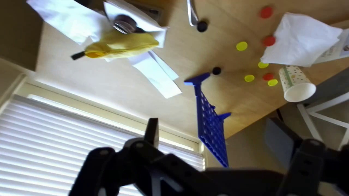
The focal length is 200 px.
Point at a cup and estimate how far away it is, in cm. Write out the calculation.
Pixel: (295, 81)
Edge pixels: (294, 66), (301, 100)
Apparent size = √((301 - 294)² + (100 - 66)²) = 35 px
Real size ≈ 11.7 cm
Distance = focal length · real size / apparent size = 200 · 11.7 / 35 = 66.9 cm
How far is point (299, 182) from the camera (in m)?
0.077
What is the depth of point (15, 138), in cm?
68.7
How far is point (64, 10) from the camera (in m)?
0.519
